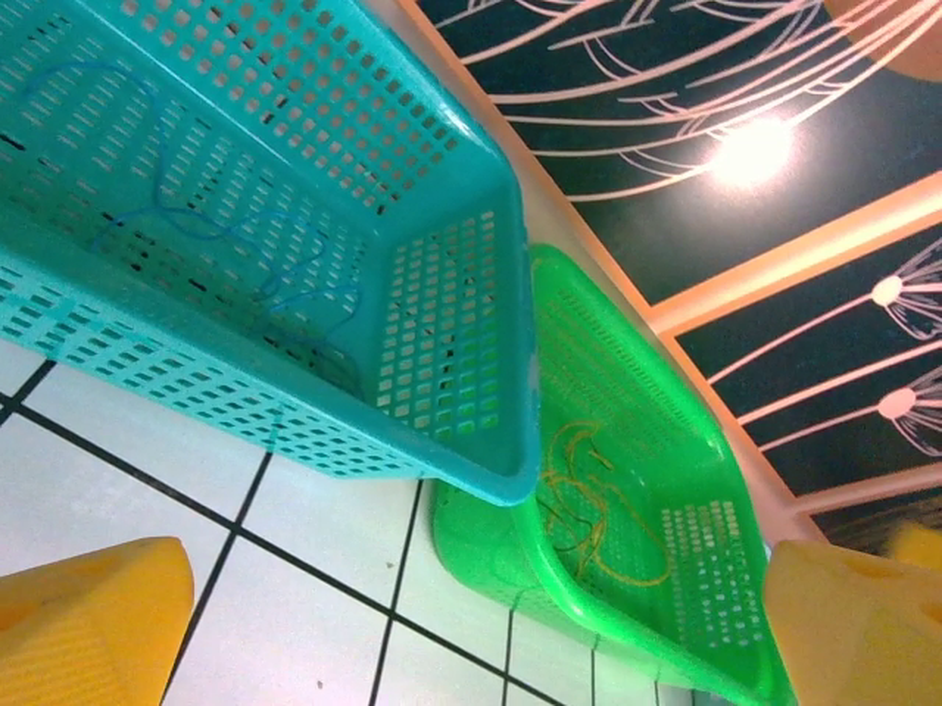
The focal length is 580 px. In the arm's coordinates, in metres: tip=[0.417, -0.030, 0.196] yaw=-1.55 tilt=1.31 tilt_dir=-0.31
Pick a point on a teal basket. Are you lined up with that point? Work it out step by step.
Teal basket: at (262, 228)
Going straight down, the gripper lands at: (28, 697)
Offset right in the picture ≈ 0.014 m
Offset up in the picture ≈ 0.243 m
Picture right, in the arm's axes = (cos(yaw), sin(yaw)) = (cos(-1.55), sin(-1.55)) = (0.021, -1.000)
Picture up, in the arm's axes = (-sin(yaw), cos(yaw)) = (1.000, 0.021)
Move = offset right * picture right + offset up * picture up = 0.014 * (0.021, -1.000) + 0.243 * (1.000, 0.021) = (0.243, -0.009) m
Goal = tip + move = (0.417, -0.030) + (0.243, -0.009) = (0.660, -0.039) m
Distance to move = sqrt(0.243^2 + (-0.009)^2) = 0.243 m
Lined up (within 0.02 m)? 0.243 >= 0.02, so no
